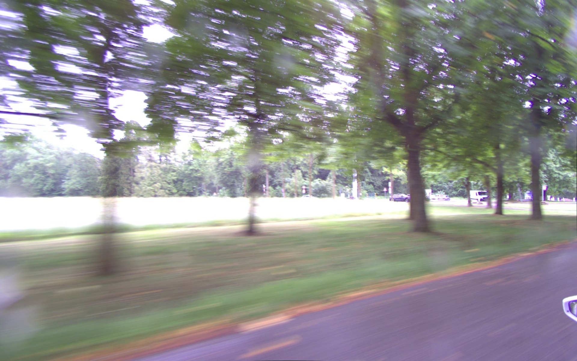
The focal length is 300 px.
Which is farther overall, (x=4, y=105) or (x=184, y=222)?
(x=184, y=222)

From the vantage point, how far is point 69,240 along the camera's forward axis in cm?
989

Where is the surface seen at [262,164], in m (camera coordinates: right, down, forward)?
(-1.13, -0.72, 11.98)

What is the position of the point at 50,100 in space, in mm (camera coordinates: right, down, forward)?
(-8742, -2869, 10742)

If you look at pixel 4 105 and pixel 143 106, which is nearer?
pixel 143 106

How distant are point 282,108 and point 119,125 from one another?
338 cm

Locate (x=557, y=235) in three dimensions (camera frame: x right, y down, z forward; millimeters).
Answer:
(8407, 1607, 9319)

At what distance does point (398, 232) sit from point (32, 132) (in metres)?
14.2

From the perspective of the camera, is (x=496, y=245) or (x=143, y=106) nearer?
(x=496, y=245)

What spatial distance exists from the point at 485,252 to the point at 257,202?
786cm

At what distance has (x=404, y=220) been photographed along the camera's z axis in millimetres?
15707

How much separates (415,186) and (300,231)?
4.44 meters

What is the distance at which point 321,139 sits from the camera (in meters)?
13.9

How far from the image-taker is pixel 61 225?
13274 mm

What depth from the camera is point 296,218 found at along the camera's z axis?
1733 cm

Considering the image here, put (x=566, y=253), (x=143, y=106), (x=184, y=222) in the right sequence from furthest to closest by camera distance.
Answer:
(x=184, y=222)
(x=143, y=106)
(x=566, y=253)

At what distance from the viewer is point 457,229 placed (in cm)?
1089

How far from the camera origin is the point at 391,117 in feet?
34.9

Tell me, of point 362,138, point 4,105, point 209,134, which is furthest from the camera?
point 362,138

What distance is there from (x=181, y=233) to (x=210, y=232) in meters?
1.04

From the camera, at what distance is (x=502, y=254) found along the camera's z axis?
23.1 ft

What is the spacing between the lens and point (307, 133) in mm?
15220

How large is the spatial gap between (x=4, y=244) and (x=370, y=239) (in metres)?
11.6
